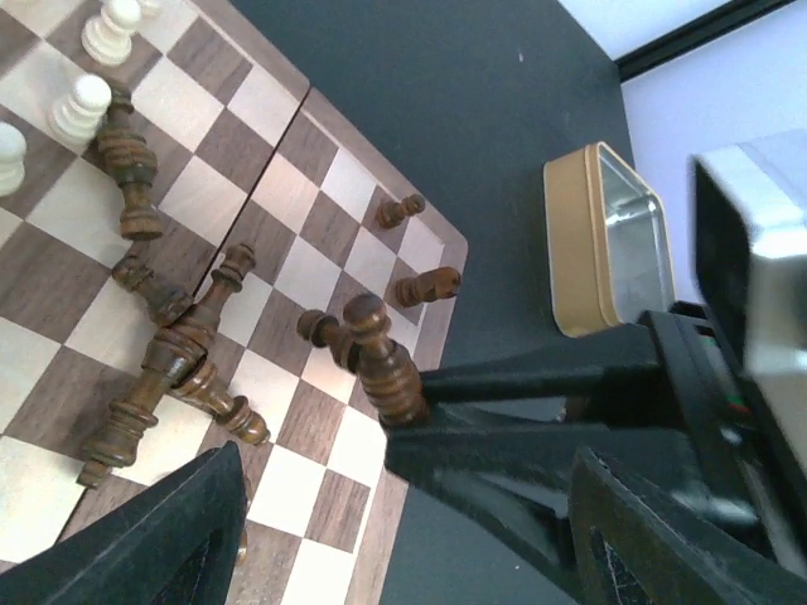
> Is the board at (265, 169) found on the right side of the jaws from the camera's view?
No.
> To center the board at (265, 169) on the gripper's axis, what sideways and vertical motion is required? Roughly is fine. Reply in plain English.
The sideways and vertical offset from the gripper's axis to the board at (265, 169) is 0.07 m left and 0.03 m up.
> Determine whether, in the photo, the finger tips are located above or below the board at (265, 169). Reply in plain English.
In the photo, the finger tips are below the board at (265, 169).
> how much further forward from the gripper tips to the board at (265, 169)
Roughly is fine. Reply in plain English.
The axial distance from the jaws to the board at (265, 169) is 0.16 m.
